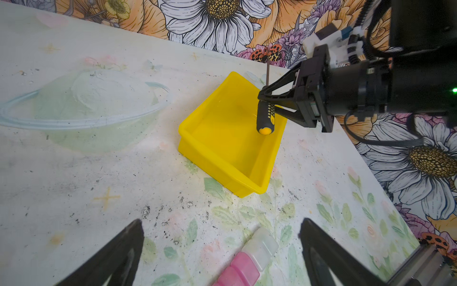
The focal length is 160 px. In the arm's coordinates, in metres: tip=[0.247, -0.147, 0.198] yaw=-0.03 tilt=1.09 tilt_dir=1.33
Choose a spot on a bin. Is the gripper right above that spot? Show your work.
Bin: at (222, 171)
Where the gripper would land: (178, 243)
Error right in the image ≈ 0.045 m
Error up in the image ≈ 0.091 m
Image right, in the arm's axes = (cos(yaw), sin(yaw)) = (cos(-0.03), sin(-0.03)) = (1.000, -0.030)
Image up, in the arm's axes = (-sin(yaw), cos(yaw)) = (0.030, 1.000)
Move = error right × image right + error up × image up = 0.045 × (1.000, -0.030) + 0.091 × (0.030, 1.000) = (0.048, 0.090) m
New position = tip + move = (0.247, -0.147) + (0.048, 0.090) = (0.295, -0.057) m
Length of the move = √(0.048² + 0.090²) = 0.102 m
Lined up (within 0.02 m)? 0.102 ≥ 0.02, so no
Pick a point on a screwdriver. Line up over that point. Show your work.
Screwdriver: at (264, 115)
Where the gripper would land: (178, 243)
Error right in the image ≈ 0.087 m
Error up in the image ≈ 0.154 m
Image right, in the arm's axes = (cos(yaw), sin(yaw)) = (cos(-0.03), sin(-0.03)) = (1.000, -0.030)
Image up, in the arm's axes = (-sin(yaw), cos(yaw)) = (0.030, 1.000)
Move = error right × image right + error up × image up = 0.087 × (1.000, -0.030) + 0.154 × (0.030, 1.000) = (0.092, 0.151) m
New position = tip + move = (0.247, -0.147) + (0.092, 0.151) = (0.339, 0.004) m
Length of the move = √(0.092² + 0.151²) = 0.177 m
Lined up to begin with (within 0.02 m)? 0.177 ≥ 0.02, so no
